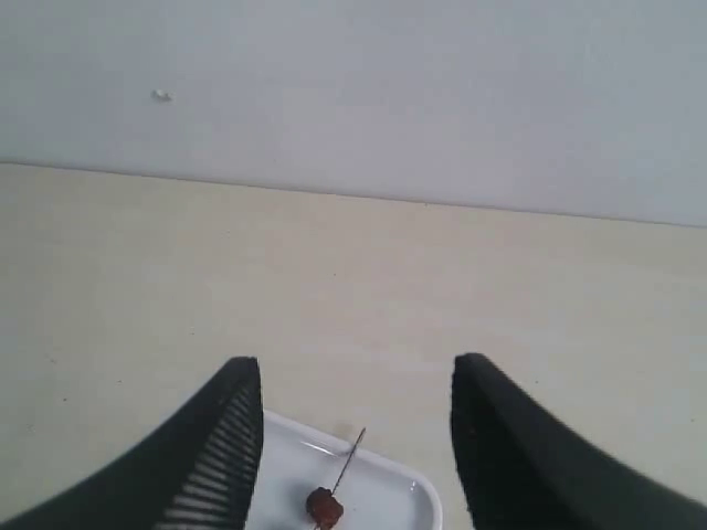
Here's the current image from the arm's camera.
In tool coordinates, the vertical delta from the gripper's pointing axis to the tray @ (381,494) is 10 inches down.
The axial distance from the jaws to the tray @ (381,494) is 8 inches.
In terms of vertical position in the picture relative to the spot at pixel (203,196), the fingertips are further down.
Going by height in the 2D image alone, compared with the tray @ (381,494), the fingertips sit higher.
